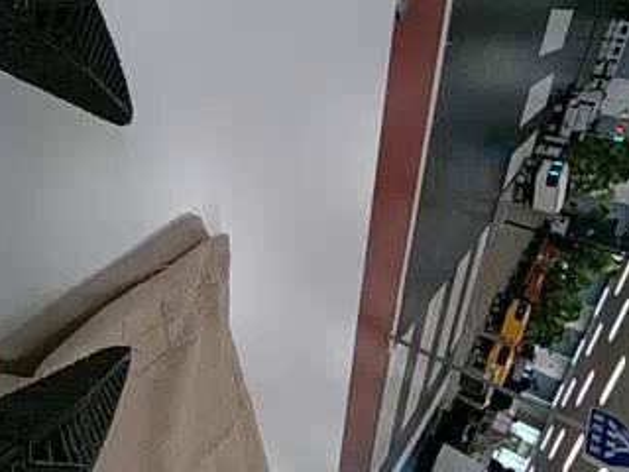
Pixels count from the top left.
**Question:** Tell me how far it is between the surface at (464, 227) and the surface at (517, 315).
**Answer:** 5.05 meters

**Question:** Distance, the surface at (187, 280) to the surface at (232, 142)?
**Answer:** 0.11 meters

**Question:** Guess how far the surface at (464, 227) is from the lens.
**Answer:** 5.19 meters

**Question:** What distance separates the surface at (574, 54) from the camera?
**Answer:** 8.93 meters

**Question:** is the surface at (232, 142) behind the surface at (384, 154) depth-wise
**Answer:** no

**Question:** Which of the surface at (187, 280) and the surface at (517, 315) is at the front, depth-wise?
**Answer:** the surface at (187, 280)

